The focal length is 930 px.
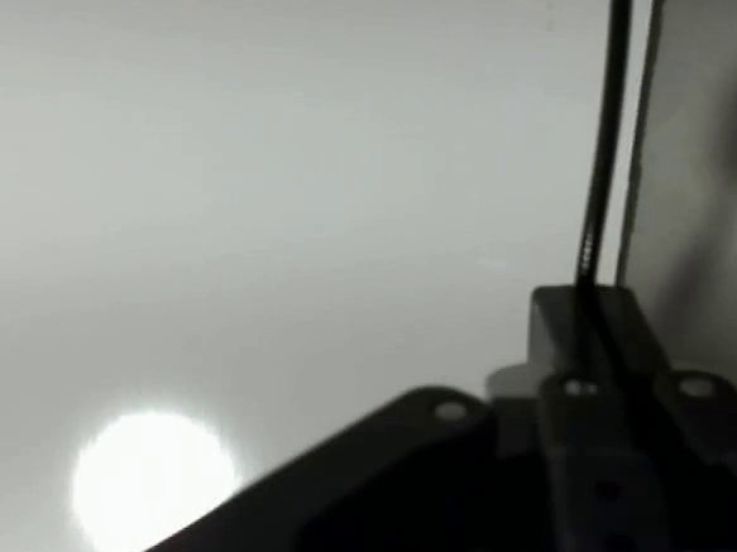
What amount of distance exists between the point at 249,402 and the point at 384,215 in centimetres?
6.8

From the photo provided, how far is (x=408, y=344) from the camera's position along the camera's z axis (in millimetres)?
254

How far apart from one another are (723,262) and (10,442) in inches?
8.41

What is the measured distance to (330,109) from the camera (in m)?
0.24

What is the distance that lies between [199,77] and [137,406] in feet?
0.32

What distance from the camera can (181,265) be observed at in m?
0.27

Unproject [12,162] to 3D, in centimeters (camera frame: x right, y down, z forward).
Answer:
(-10.1, -3.3, 27.0)

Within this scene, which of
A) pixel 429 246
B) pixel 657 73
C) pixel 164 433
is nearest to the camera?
pixel 657 73

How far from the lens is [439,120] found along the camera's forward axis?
0.24m

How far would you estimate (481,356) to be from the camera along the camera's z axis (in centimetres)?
25.0

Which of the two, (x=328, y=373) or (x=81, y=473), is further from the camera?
(x=81, y=473)

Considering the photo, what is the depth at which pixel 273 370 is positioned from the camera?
265 millimetres

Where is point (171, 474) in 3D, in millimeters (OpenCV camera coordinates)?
(-58, 58, 280)

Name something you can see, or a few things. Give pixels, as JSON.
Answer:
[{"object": "black cord", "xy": [618, 29]}]

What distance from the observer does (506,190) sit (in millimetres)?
239

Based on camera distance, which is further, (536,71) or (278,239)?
(278,239)

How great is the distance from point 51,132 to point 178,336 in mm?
67

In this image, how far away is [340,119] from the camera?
245mm
